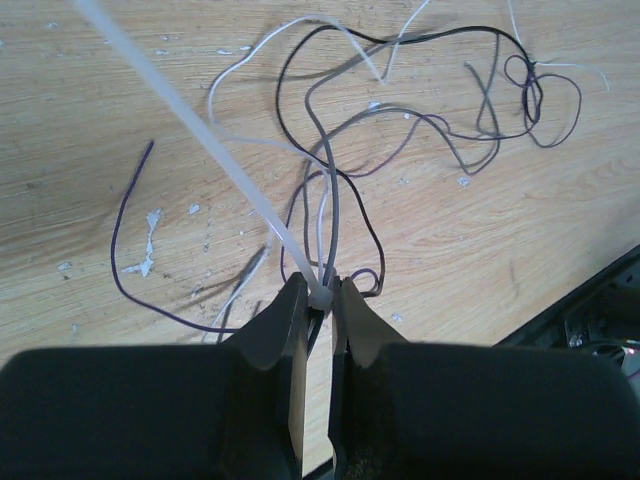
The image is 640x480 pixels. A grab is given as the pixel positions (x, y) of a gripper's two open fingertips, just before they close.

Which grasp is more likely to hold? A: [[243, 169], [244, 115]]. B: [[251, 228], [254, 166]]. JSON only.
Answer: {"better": "B", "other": "finger_hits_object"}

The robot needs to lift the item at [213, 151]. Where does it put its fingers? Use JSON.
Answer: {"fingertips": [[244, 142], [257, 232]]}

